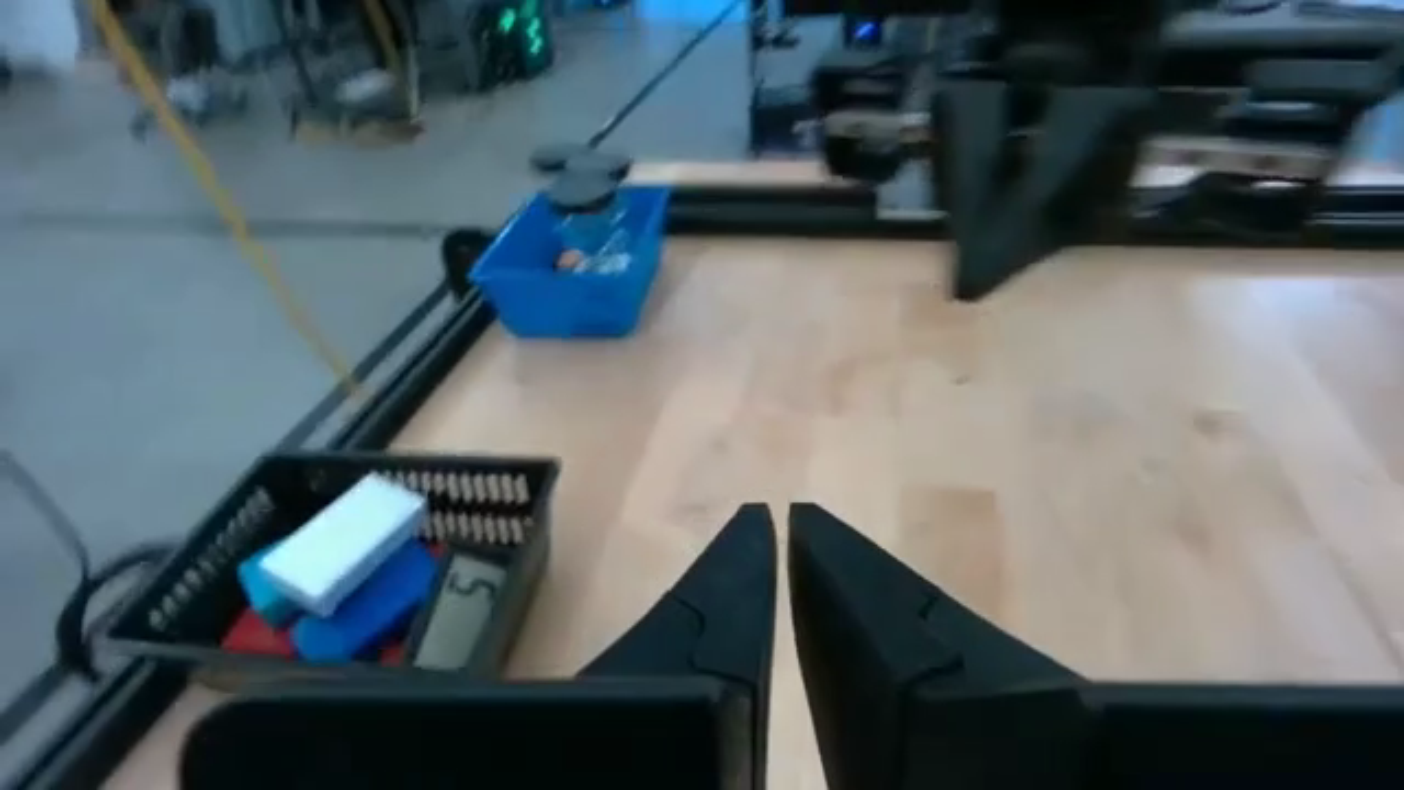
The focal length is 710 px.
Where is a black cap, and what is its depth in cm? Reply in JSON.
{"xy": [582, 194], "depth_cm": 46.0}
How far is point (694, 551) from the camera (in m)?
0.346
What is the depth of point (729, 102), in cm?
331.2
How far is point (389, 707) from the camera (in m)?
0.035
